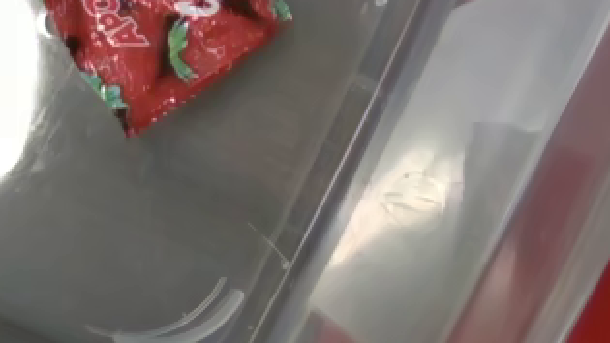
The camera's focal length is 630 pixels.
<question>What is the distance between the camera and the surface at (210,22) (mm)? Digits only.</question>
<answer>166</answer>
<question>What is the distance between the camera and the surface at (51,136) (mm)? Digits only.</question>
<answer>167</answer>
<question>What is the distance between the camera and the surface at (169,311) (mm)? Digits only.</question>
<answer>173</answer>
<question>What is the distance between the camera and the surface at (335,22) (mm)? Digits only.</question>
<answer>184</answer>
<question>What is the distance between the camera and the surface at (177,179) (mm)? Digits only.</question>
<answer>174</answer>
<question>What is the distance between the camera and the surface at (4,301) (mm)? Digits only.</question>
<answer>164</answer>
